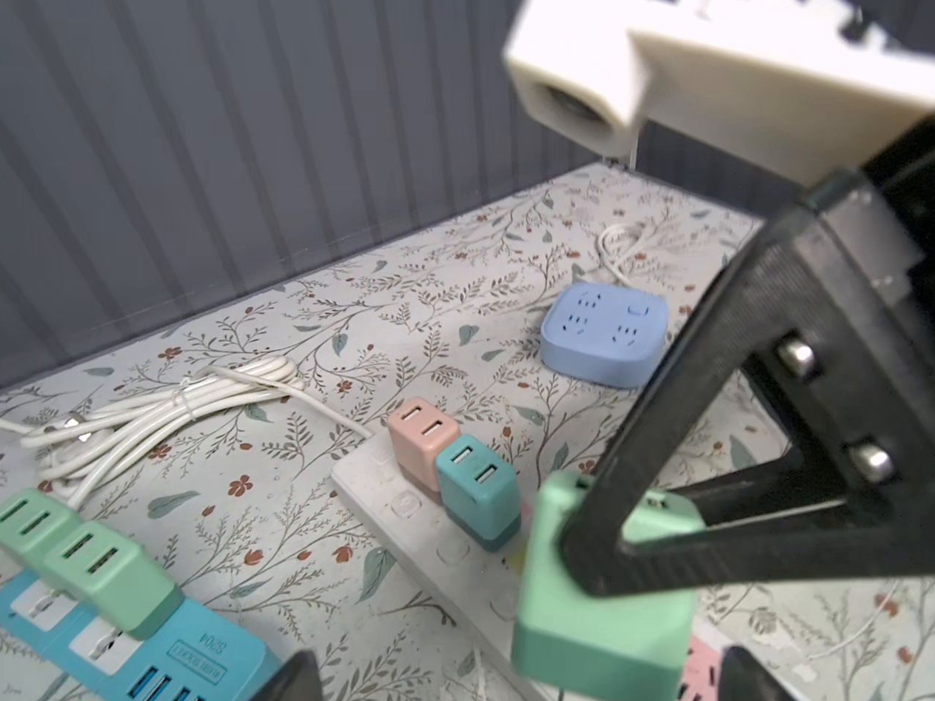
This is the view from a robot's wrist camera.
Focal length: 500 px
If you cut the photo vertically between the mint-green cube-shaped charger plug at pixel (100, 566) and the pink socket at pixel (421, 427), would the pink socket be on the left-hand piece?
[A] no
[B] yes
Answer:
A
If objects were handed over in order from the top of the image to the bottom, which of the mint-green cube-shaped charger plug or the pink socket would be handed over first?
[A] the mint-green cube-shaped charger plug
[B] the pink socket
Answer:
B
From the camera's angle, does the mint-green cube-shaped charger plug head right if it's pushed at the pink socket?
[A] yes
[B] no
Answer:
A
